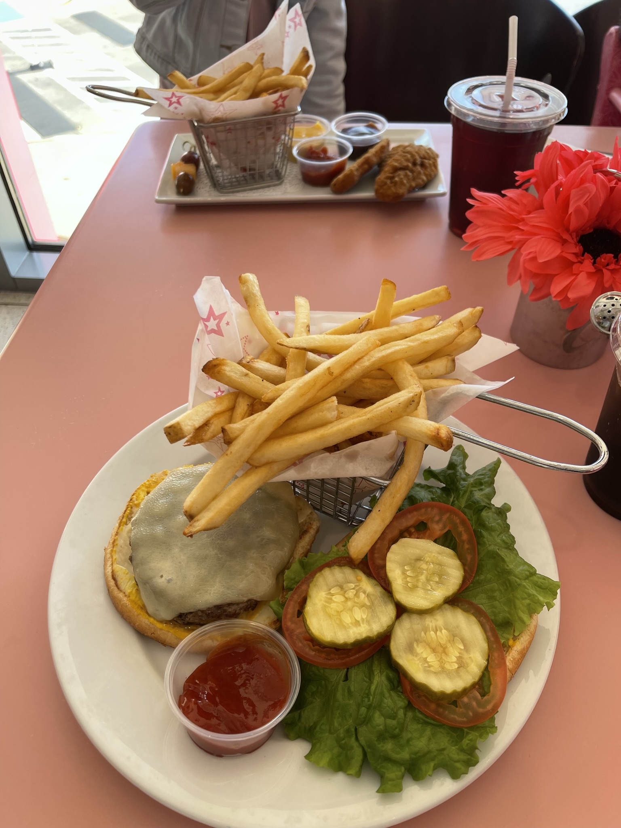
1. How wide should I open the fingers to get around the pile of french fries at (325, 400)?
around 13.5cm
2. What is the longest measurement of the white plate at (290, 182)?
around 23.8cm
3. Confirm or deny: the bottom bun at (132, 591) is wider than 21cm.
no
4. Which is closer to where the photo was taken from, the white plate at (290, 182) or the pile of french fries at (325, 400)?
the pile of french fries
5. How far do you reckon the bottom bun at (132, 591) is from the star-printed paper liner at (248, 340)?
around 14.3cm
